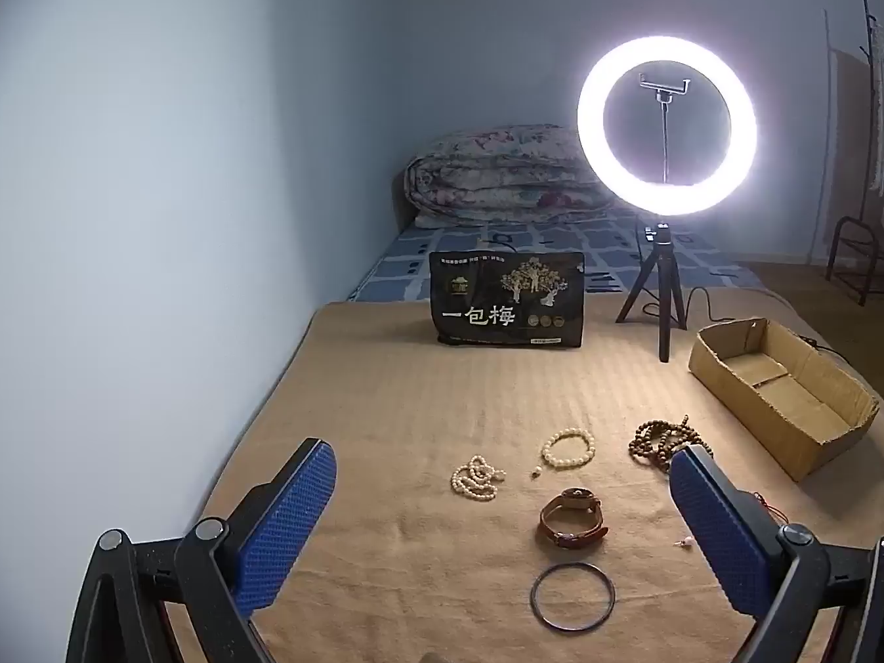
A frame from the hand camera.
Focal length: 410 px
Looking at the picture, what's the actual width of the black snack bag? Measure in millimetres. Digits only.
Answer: 146
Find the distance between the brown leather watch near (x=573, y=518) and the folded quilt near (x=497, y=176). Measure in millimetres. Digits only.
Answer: 1124
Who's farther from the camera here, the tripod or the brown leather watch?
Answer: tripod
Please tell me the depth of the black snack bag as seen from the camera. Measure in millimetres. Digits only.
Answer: 616
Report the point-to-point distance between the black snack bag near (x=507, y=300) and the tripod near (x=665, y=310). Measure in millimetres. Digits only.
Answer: 244
